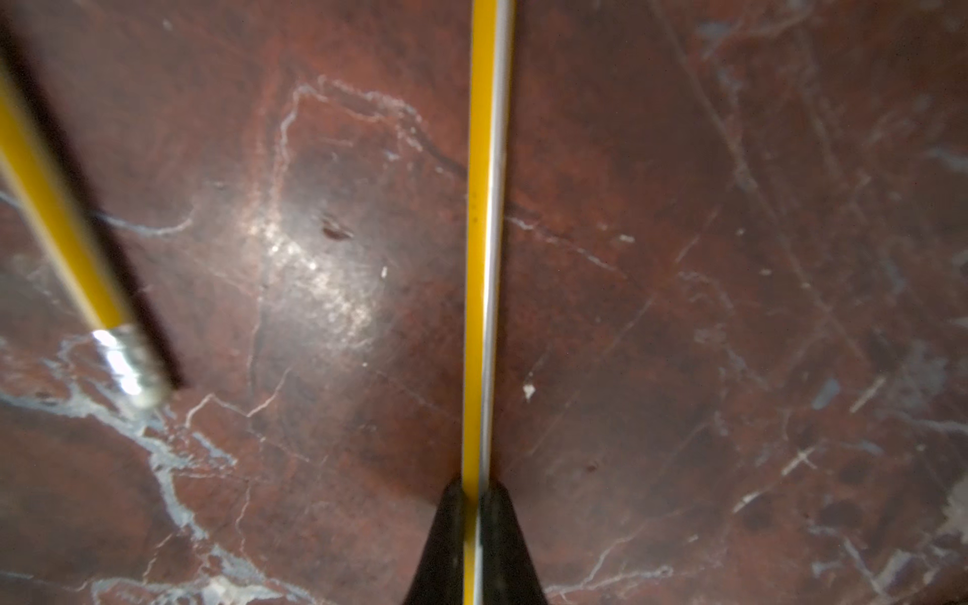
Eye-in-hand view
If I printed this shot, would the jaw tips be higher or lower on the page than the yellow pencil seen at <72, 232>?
lower
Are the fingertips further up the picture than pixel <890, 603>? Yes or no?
yes
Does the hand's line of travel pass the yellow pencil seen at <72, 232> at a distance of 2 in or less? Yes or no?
no
